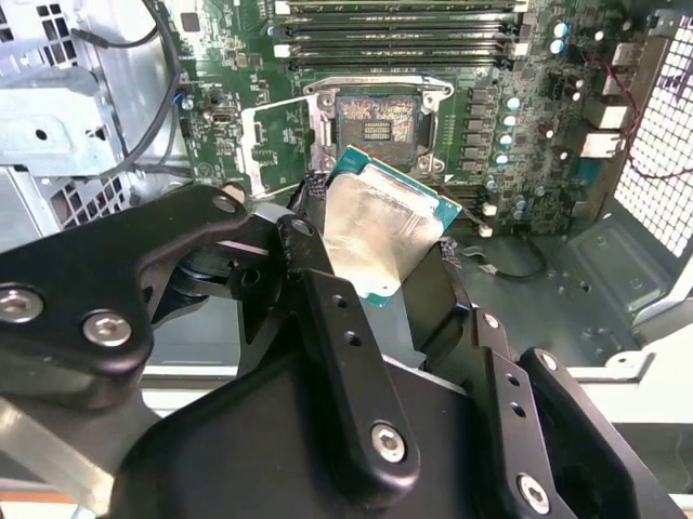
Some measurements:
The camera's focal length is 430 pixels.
depth reading for the broad black knuckle plate at (97,291):
2.6 inches
distance from camera to the spot at pixel (197,84):
11.6 inches
farther from camera (the spot at pixel (135,156) vs the spot at pixel (488,357)):
The spot at pixel (135,156)
the broad black knuckle plate at (97,291) to the spot at pixel (550,301) straight line:
11.6 inches
the spot at pixel (135,156) ↔ the spot at pixel (488,357) distance:
9.6 inches
the spot at pixel (550,301) depth value:
11.7 inches
